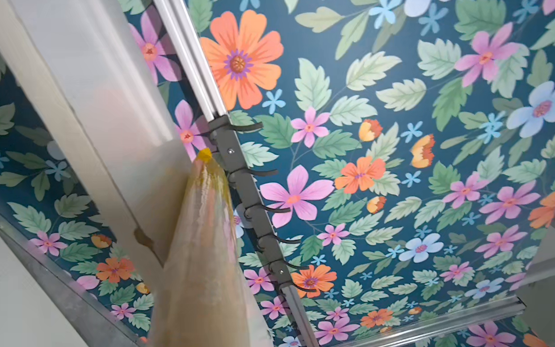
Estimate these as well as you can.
Where along the depth axis is the spot at pixel [43, 267], counting from the camera? I need it in metres. Number only.
0.459

Where along the depth axis is the spot at pixel [427, 225], counting from the camera? I need it in metres. Number only.
0.688

Where along the depth axis is the spot at pixel [77, 301], counting from the camera? I need it in metres. Number only.
0.497

Where along the depth axis is the spot at pixel [527, 81], counting from the camera? I need it in metres. Number only.
0.545

Where along the depth axis is the spot at pixel [221, 111], counting from the camera? I need it in metres. Number only.
0.415

Where along the depth axis is the spot at pixel [214, 13], counting from the camera? I need it in metres. Number only.
0.375

